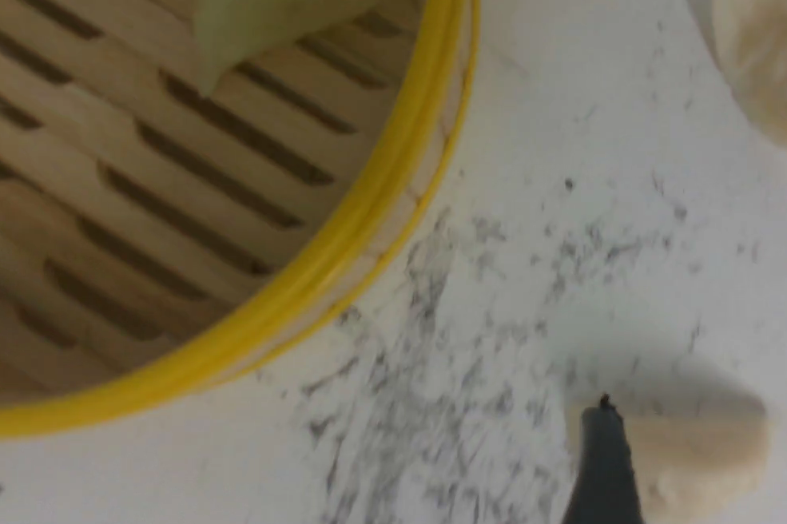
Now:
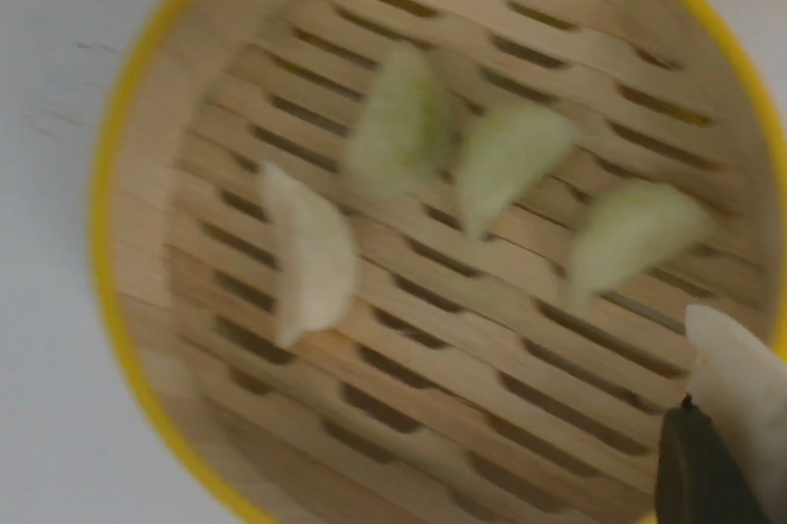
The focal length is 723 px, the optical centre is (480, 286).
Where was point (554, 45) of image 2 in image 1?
out of view
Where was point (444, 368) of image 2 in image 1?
[34, 155]
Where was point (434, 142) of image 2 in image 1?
out of view
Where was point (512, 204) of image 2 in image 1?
out of view
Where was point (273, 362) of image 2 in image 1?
out of view
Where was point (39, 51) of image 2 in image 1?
out of view
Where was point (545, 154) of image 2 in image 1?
out of view
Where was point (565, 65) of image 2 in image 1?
out of view
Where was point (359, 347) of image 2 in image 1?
out of view
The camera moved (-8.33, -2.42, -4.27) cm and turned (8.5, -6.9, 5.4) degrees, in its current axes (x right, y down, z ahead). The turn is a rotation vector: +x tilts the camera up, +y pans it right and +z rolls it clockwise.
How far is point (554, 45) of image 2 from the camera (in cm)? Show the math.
Same point in image 1: out of view, so can't triangulate
Depth by eye ≈ 25.8 cm
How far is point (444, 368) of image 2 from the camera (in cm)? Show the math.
Same point in image 1: (34, 155)
Lens distortion: small
Corrected for the turn = (34, 155) rotated by (-8.5, 6.9, -5.4) degrees = (146, 304)
Shift in x = 146 - 444 = -298 px
Pixels from centre = 146 - 480 = -334 px
Depth = (focal length × move right - pixels from centre × move ahead) / shift = (723 × (-8.33) - (-334) × (-4.27)) / (-298) = (-6022.59 - 1426.18) / (-298) = -7448.77 / (-298) = 25.0 cm
